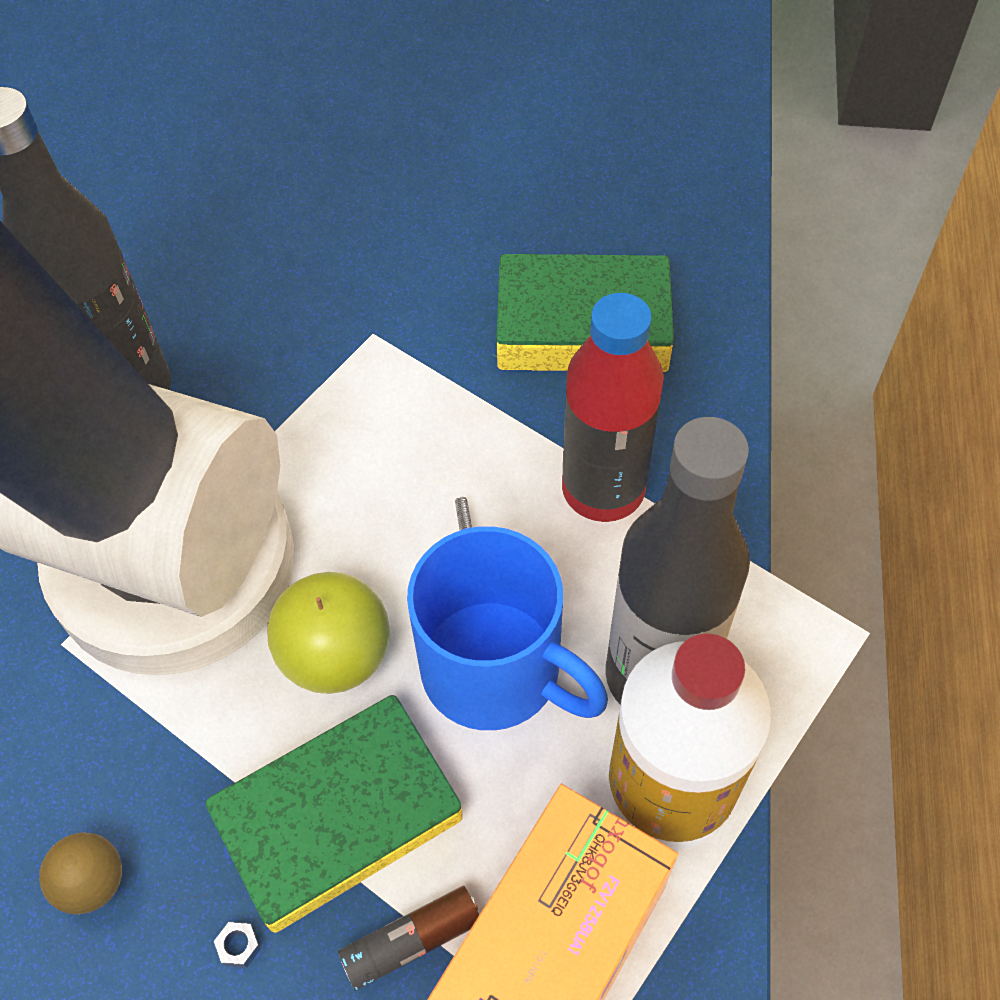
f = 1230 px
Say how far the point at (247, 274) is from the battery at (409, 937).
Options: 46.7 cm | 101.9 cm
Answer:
46.7 cm
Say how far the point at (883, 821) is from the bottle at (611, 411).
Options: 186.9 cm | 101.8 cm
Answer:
101.8 cm
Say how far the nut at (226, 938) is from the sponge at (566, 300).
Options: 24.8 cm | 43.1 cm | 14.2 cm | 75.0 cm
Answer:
43.1 cm
